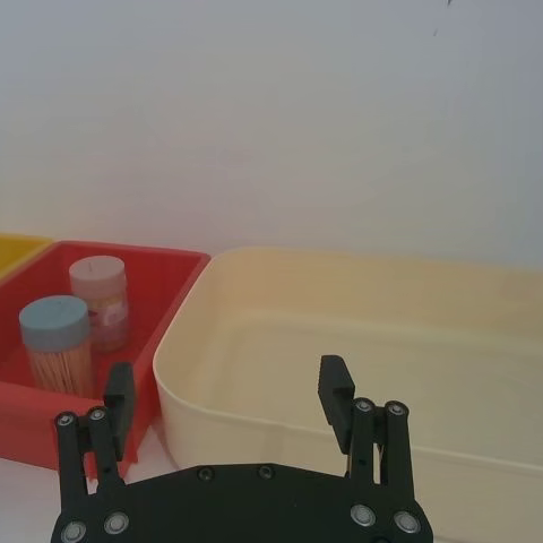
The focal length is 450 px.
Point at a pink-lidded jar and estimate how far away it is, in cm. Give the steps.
Location: (98, 282)
Edges: (95, 256), (106, 351)
Apparent size = √((106 − 95)² + (351 − 256)²) = 96 px
True size ≈ 8.9 cm
Distance from the camera = focal length × true size ÷ apparent size = 450 × 8.9 ÷ 96 = 41.7 cm
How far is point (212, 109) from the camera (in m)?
0.454
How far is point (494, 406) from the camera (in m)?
0.346
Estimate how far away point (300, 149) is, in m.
0.447
